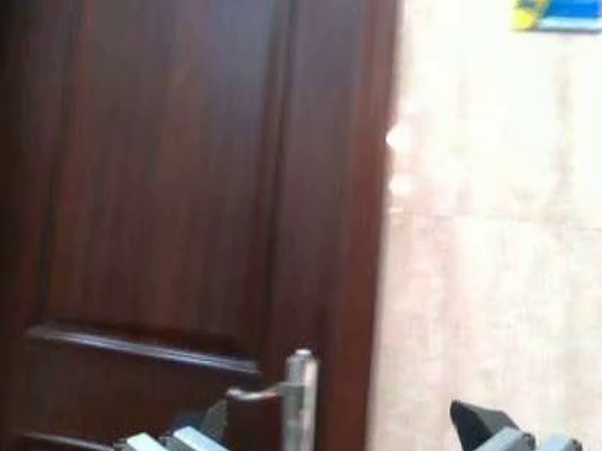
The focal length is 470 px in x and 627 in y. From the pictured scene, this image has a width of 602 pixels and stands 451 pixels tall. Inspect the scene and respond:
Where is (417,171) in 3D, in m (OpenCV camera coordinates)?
(0.161, -0.055, 0.647)

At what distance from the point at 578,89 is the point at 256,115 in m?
0.49

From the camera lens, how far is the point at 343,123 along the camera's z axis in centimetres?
77.0

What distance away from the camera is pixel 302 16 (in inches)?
32.33

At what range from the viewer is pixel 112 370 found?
32.83 inches

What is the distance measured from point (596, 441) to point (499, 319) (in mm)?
156

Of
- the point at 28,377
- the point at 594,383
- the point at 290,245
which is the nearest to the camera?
the point at 594,383

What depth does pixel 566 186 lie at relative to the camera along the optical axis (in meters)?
0.60

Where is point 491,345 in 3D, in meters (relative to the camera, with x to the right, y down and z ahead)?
(0.245, 0.116, 0.594)

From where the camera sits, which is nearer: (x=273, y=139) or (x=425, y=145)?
(x=425, y=145)

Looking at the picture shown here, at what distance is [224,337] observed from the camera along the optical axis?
79.2 cm

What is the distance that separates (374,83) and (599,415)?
1.405 feet

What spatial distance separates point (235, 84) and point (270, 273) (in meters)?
0.26

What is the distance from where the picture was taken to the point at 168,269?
832mm

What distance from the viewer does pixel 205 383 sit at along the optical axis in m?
0.79

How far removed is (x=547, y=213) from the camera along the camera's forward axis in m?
0.60

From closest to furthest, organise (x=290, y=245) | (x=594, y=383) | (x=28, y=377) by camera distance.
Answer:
1. (x=594, y=383)
2. (x=290, y=245)
3. (x=28, y=377)

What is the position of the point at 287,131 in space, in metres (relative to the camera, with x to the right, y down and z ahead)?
(-0.020, -0.119, 0.805)

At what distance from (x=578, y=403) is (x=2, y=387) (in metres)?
0.95

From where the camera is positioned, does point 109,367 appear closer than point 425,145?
No

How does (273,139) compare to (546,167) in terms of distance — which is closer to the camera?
(546,167)

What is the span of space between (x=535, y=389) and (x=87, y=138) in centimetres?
81.1

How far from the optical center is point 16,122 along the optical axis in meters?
0.93
